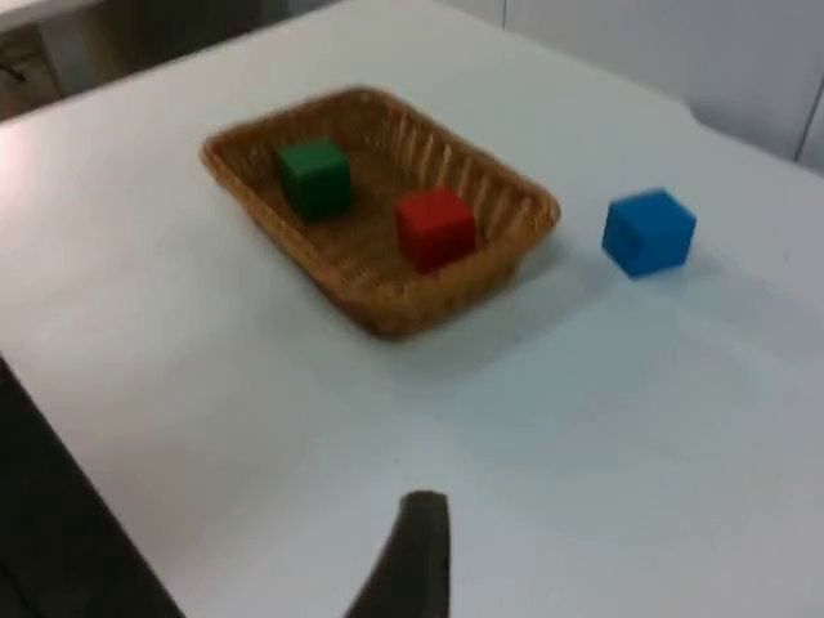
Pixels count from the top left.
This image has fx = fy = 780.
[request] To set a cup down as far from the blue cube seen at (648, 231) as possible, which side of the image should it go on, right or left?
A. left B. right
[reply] A
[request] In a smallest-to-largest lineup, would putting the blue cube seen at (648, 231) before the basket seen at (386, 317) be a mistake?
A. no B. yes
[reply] A
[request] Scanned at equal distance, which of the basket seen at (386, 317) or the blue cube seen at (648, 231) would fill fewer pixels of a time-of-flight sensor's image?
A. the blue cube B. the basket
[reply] A
